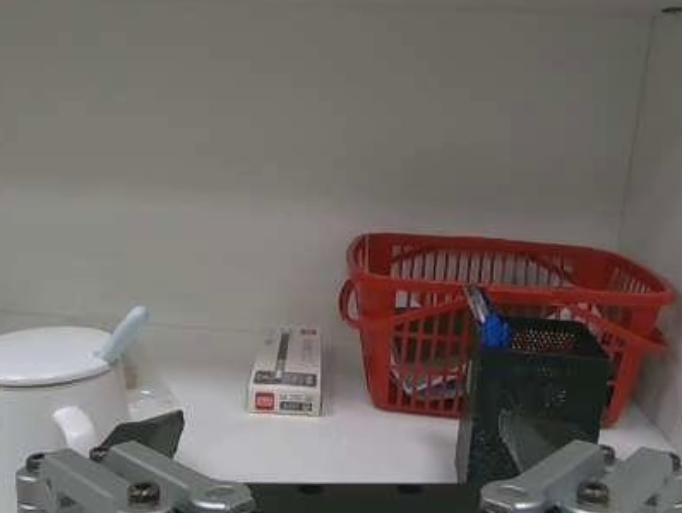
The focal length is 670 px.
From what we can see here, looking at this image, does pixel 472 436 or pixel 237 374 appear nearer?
pixel 472 436

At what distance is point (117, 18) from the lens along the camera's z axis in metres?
0.636

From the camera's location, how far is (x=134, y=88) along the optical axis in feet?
2.130

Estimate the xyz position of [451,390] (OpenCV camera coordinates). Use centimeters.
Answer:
(8.6, 10.5, 52.5)

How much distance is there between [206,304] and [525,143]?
0.355 m

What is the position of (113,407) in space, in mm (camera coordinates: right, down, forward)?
(-128, 85, 369)

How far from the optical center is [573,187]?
25.67 inches

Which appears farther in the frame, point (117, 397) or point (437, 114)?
point (437, 114)

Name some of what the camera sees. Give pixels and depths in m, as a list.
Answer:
- small white box (287, 371): 0.550 m

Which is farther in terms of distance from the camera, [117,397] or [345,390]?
[345,390]

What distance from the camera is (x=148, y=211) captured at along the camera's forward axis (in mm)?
675

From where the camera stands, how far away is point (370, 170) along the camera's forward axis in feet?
2.152

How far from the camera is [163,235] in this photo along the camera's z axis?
26.77 inches

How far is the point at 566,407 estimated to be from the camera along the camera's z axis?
1.234ft

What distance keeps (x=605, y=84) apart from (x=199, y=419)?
18.41 inches

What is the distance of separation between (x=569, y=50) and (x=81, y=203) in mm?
497

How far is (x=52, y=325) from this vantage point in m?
0.677

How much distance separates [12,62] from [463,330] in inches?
19.90
